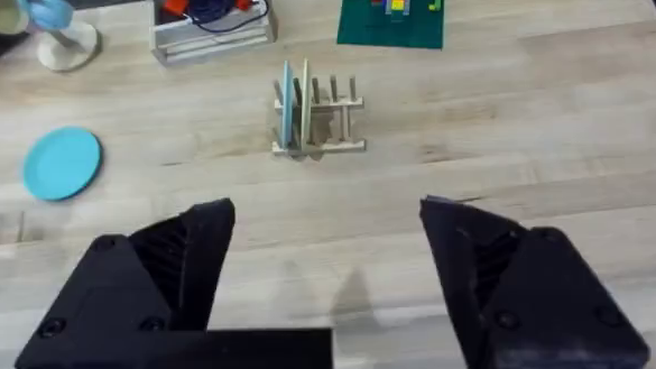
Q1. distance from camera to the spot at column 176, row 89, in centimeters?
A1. 62.8 cm

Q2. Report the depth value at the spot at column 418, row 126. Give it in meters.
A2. 0.573 m

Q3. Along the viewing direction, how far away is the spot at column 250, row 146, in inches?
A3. 23.0 in

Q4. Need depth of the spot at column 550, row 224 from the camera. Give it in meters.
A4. 0.512 m

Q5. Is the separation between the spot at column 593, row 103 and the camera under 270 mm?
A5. no

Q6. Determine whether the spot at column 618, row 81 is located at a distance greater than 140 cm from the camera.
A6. no

